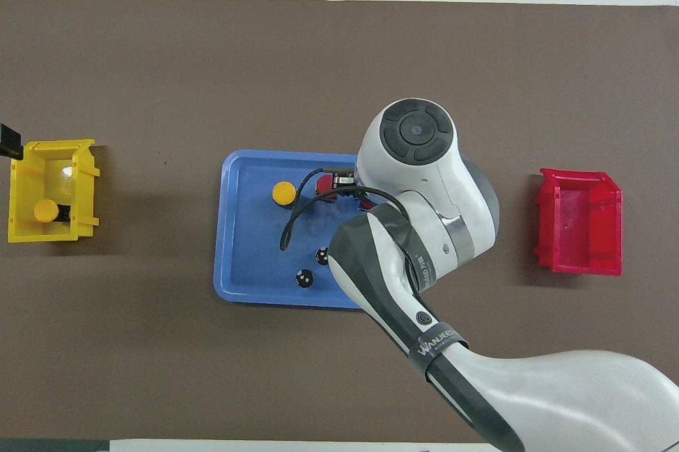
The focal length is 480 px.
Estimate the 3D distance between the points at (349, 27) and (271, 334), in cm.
57.8
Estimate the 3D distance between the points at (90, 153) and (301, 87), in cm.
39.3
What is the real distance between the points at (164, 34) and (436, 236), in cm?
68.0
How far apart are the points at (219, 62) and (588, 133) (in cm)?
69.0
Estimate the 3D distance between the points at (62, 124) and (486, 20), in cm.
80.5
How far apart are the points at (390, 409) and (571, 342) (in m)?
0.333
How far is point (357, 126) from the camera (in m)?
0.877
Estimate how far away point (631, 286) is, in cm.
84.2
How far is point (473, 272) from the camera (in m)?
0.841
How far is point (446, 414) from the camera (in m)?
0.814
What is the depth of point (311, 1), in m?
0.898
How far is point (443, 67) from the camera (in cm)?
88.5
